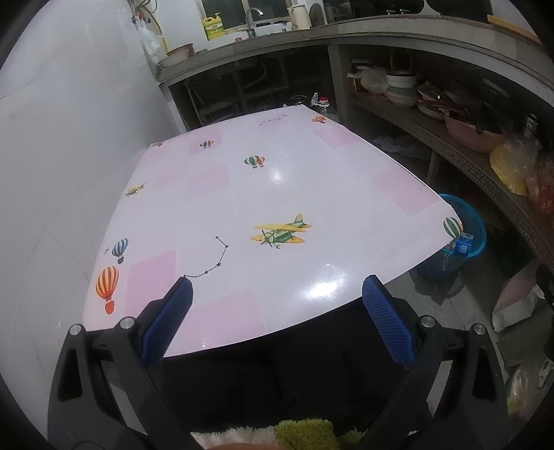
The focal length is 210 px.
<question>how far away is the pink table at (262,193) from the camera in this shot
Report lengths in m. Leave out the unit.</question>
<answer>0.314</answer>
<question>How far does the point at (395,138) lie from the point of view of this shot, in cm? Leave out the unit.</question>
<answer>109.8</answer>
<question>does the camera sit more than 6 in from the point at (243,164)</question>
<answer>Yes.</answer>
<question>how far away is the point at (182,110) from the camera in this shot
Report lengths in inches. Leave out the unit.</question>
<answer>46.5</answer>
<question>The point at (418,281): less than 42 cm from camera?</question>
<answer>No.</answer>
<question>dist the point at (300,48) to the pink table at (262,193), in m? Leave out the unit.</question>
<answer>1.371</answer>
